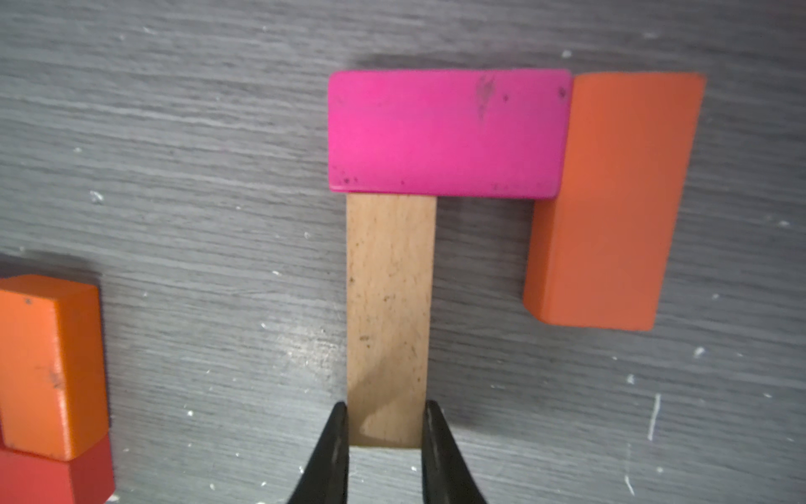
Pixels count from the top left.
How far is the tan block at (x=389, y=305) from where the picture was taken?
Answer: 7.7 centimeters.
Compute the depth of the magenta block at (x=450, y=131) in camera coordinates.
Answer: 7.0 centimeters.
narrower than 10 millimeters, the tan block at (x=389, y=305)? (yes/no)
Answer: No.
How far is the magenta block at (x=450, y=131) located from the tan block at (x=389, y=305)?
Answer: 4.5 centimeters.
